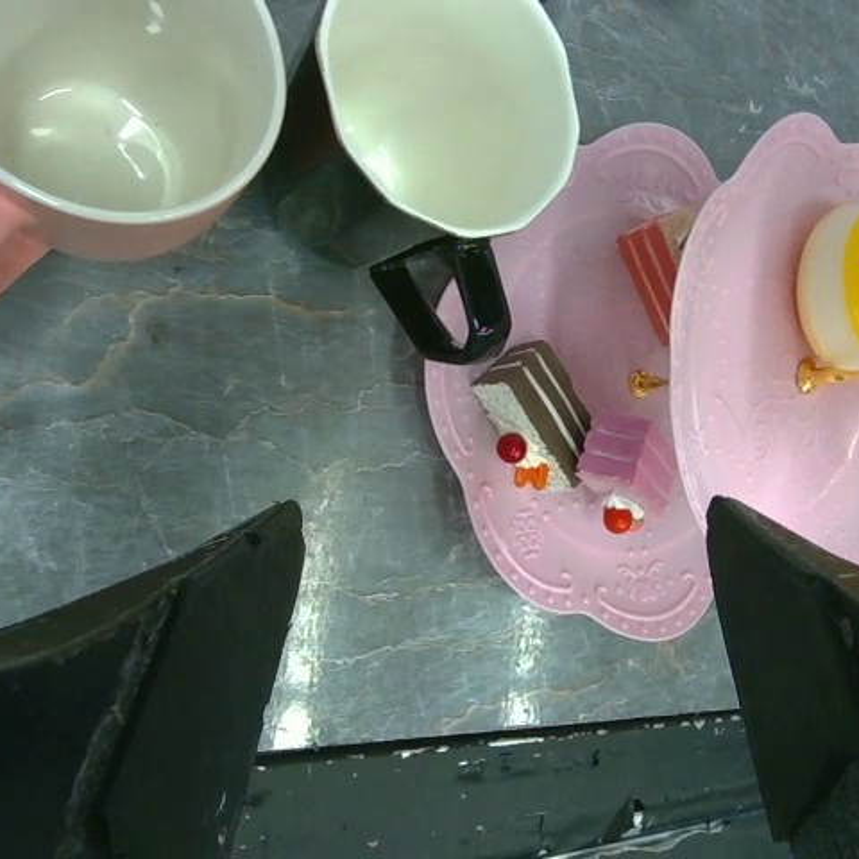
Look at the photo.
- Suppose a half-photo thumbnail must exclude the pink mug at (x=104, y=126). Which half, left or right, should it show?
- Right
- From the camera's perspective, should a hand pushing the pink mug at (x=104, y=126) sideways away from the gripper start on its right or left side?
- Right
